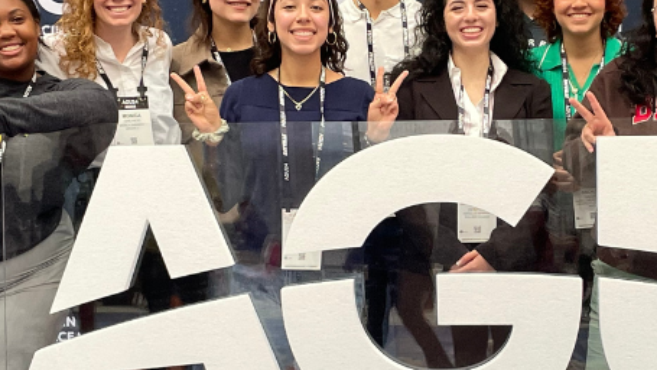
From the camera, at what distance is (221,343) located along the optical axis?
1.99m

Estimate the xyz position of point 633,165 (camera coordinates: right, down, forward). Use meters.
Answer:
(0.57, -0.04, 1.89)

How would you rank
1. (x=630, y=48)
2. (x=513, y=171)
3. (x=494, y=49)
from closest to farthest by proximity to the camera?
(x=513, y=171) < (x=630, y=48) < (x=494, y=49)

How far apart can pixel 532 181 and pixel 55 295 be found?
92 cm

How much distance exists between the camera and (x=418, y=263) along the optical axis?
76.7 inches

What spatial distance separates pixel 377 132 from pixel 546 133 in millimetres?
323

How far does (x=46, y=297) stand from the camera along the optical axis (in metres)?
2.02

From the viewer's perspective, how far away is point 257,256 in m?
1.99

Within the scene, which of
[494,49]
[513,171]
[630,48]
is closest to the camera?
[513,171]

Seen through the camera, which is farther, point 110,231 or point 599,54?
point 599,54

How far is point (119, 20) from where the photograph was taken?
300cm

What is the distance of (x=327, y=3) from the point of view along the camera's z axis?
8.77 feet

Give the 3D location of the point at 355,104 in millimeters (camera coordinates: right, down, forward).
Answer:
(72, -205, 2636)

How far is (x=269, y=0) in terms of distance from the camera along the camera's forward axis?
2801 mm

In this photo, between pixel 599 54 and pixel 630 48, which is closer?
pixel 630 48

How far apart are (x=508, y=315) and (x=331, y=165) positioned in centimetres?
44

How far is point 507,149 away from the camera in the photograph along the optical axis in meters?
1.91

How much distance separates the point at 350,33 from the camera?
3342 mm

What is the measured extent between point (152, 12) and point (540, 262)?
1.66 metres

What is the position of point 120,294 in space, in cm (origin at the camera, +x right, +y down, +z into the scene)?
(-39, 21, 200)

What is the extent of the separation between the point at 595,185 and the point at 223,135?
717mm

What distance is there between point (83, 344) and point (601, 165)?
1.04 metres

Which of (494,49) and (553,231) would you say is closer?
(553,231)
